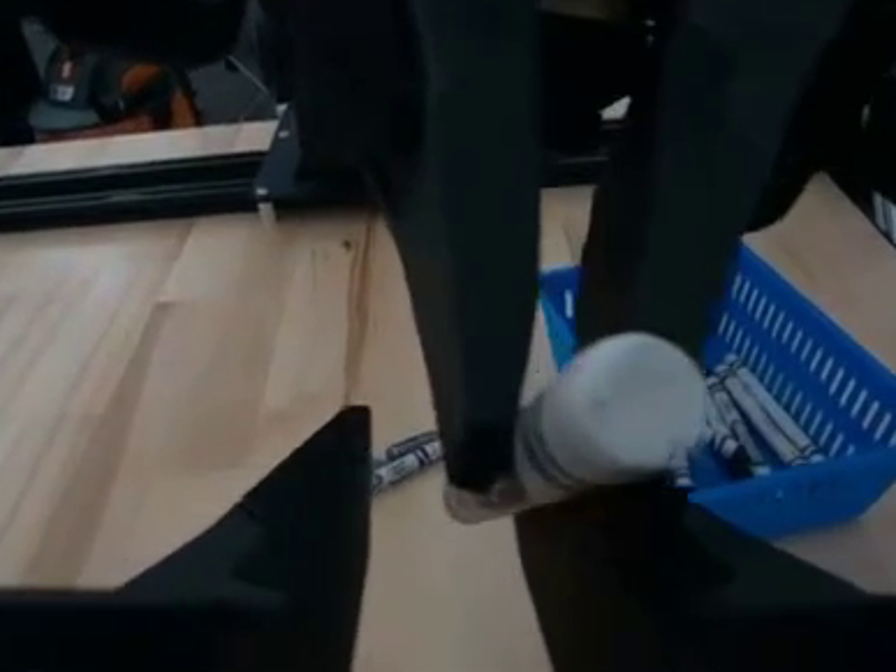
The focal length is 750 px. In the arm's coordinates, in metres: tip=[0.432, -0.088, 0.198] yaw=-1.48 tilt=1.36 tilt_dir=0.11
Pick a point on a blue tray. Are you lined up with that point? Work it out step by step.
Blue tray: pixel (869, 422)
Going straight down, the gripper lands at: (446, 446)
Offset right in the picture ≈ 0.176 m
Offset up in the picture ≈ 0.152 m
Picture right, in the arm's axes = (cos(yaw), sin(yaw)) = (cos(-1.48), sin(-1.48)) = (0.091, -0.996)
Picture up, in the arm's axes = (-sin(yaw), cos(yaw)) = (0.996, 0.091)
Move = offset right * picture right + offset up * picture up = 0.176 * (0.091, -0.996) + 0.152 * (0.996, 0.091) = (0.167, -0.161) m
Goal = tip + move = (0.432, -0.088) + (0.167, -0.161) = (0.599, -0.249) m
Distance to move = sqrt(0.167^2 + (-0.161)^2) = 0.232 m
Lined up (within 0.02 m)? 0.232 >= 0.02, so no
